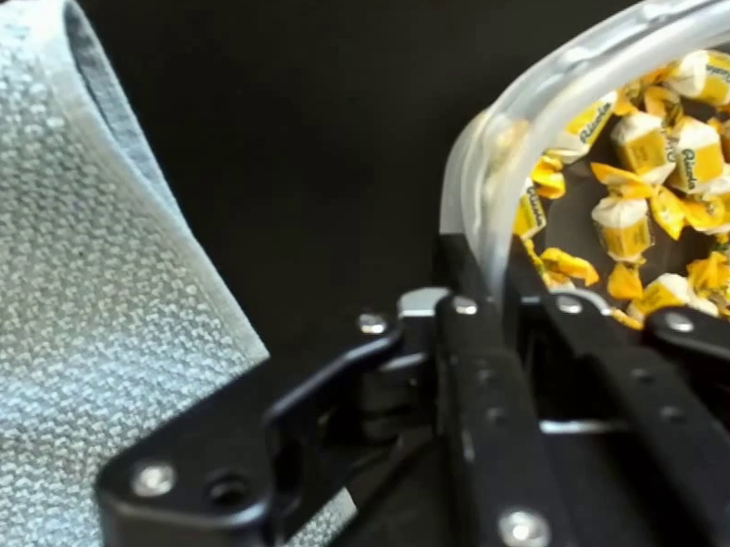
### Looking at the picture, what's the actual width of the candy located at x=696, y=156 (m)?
about 0.015 m

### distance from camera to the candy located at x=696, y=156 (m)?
about 0.201 m

